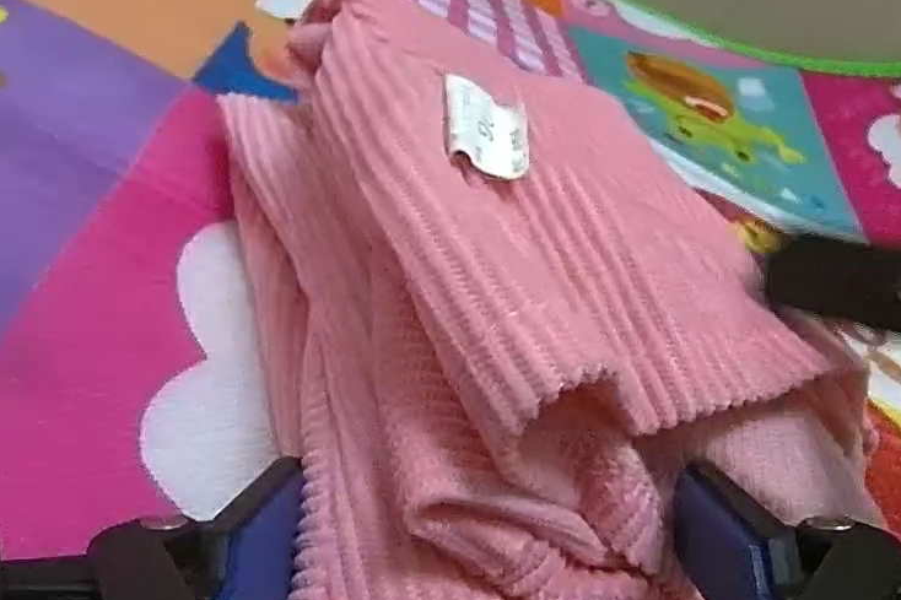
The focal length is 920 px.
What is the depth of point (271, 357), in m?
0.173
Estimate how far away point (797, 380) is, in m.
0.152
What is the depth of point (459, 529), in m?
0.130
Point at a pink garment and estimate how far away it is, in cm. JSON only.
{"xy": [500, 369], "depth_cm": 12.6}
